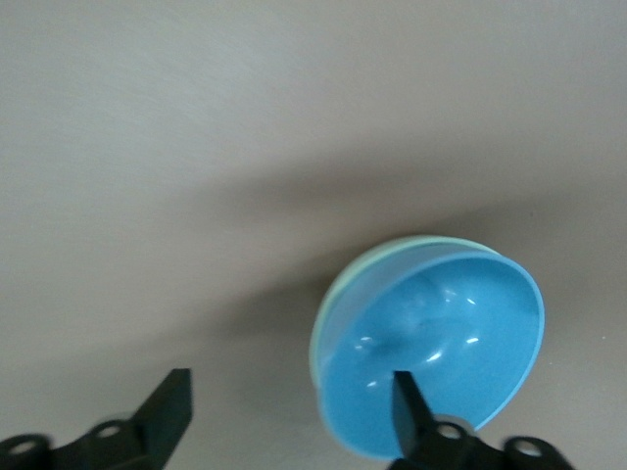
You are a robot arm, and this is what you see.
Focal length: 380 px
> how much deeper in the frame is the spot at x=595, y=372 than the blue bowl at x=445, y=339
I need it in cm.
5.3
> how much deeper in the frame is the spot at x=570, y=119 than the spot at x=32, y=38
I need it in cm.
4.5
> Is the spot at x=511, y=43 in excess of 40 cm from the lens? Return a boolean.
false
